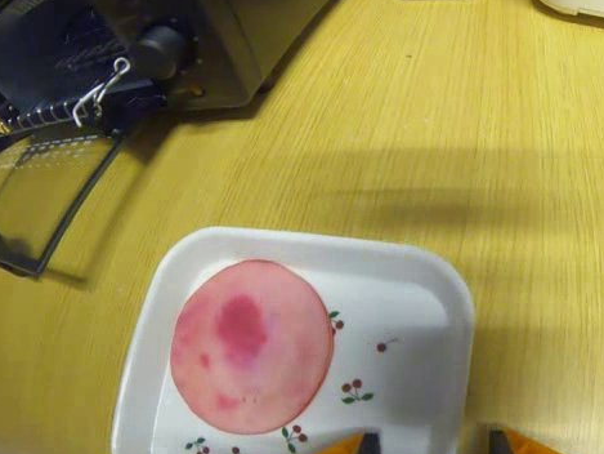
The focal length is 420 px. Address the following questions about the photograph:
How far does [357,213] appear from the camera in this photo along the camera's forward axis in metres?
0.203

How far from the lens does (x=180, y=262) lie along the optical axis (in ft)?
0.697

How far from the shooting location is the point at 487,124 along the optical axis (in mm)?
207

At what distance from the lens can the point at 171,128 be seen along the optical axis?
0.305 m

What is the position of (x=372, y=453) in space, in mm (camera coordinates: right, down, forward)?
(19, 90, 126)

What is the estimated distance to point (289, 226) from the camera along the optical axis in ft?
0.700

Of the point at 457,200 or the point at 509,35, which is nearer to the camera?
the point at 457,200

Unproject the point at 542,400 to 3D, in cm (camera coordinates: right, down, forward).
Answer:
(8.8, 7.6, 12.8)

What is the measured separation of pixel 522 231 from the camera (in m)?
0.168

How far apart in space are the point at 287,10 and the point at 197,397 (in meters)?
0.279

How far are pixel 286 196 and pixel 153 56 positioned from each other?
0.123m

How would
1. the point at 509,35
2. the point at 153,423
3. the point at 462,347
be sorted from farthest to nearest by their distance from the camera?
the point at 509,35
the point at 153,423
the point at 462,347

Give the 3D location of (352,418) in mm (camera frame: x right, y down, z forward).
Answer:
(16, 87, 152)

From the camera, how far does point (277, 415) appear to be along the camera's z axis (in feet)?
0.537

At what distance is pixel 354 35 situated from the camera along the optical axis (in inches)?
11.85

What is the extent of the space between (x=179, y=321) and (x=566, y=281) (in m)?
0.184

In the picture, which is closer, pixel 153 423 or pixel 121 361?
pixel 153 423

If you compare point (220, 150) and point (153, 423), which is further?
point (220, 150)

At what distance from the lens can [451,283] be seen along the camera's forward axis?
15.9 cm

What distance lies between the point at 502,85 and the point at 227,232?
0.183 m

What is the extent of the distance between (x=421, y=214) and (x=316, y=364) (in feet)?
0.299

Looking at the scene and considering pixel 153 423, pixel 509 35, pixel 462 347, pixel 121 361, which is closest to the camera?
pixel 462 347

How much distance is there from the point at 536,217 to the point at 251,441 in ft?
0.566
